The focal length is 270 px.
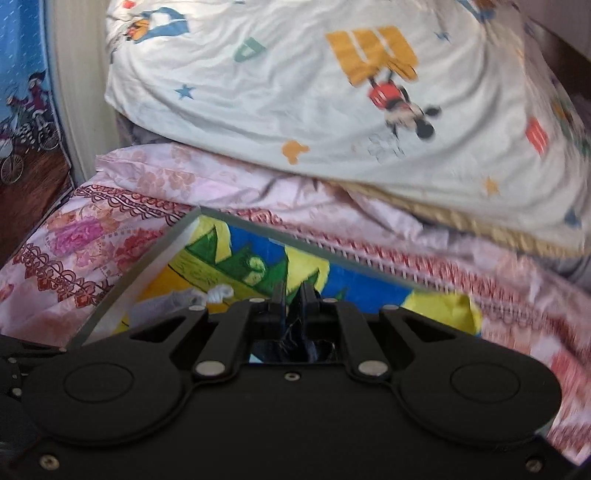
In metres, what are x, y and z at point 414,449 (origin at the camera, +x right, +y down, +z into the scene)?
(0.020, 0.037, 0.035)

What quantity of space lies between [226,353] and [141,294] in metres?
0.33

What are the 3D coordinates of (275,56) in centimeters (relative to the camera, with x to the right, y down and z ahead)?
(-3.8, -26.1, 33.4)

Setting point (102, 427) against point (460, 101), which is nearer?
point (102, 427)

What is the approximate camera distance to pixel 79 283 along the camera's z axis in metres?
0.31

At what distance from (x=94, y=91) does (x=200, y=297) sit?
0.88 m

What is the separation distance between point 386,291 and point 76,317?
418 mm

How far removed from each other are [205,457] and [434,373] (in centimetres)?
5.1

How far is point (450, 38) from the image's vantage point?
1.110 ft

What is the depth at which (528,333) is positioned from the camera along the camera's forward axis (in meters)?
0.28

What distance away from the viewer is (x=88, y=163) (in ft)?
2.44

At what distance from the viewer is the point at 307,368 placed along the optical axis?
61 mm

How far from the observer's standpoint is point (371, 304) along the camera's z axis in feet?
1.11

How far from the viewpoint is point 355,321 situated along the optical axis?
84mm

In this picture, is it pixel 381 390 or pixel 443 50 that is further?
pixel 443 50

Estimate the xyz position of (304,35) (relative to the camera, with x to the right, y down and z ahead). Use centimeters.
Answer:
(0.5, -32.4, 35.3)

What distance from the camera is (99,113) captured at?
0.69 meters

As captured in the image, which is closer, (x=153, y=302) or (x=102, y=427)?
(x=102, y=427)

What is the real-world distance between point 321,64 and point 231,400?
387 mm

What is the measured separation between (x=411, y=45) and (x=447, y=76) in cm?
9.4

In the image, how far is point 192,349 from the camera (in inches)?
2.82
